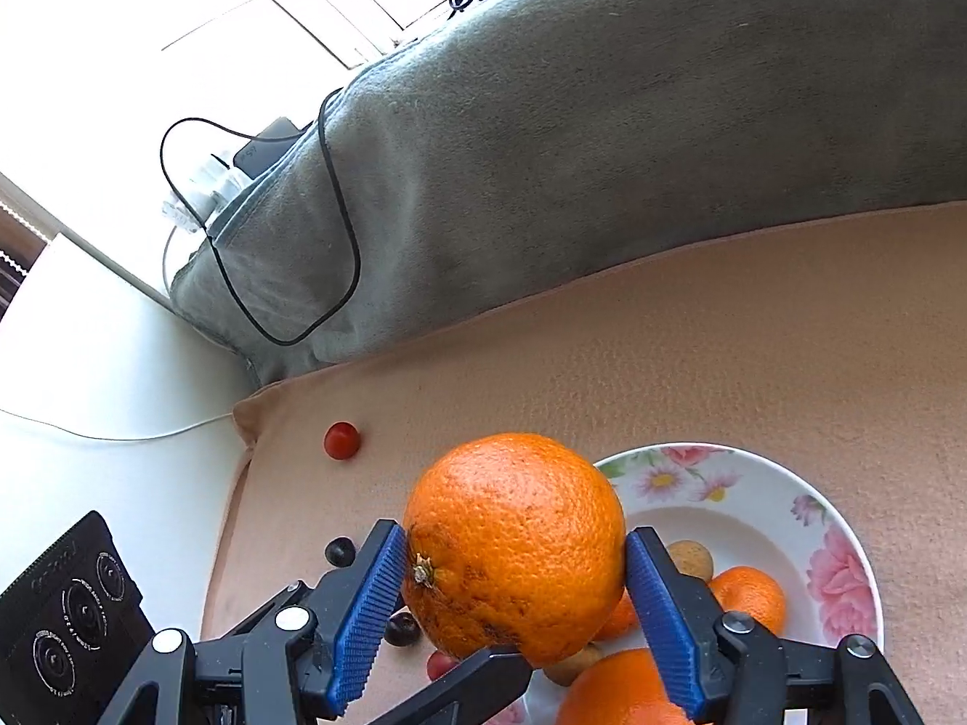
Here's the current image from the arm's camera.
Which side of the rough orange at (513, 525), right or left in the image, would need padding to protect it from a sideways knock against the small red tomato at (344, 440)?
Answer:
Left.
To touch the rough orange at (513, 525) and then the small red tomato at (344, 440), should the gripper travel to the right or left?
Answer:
Left.
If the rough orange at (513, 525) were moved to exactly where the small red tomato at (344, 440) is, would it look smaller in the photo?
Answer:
Yes.
